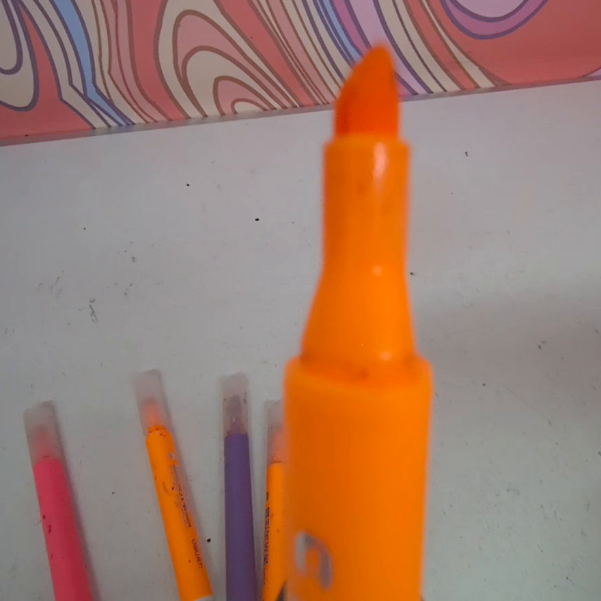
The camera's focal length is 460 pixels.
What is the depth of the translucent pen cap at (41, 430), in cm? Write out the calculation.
Actual span ≈ 3.4 cm
Endpoints: (37, 404), (47, 457)
Span in the image = √((47 − 37)² + (457 − 404)²) = 54 px
Distance = focal length × actual span ÷ span in the image = 460 × 3.4 ÷ 54 = 29.0 cm
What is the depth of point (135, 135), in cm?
45.5
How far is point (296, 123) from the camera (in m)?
0.469
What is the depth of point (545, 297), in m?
0.354
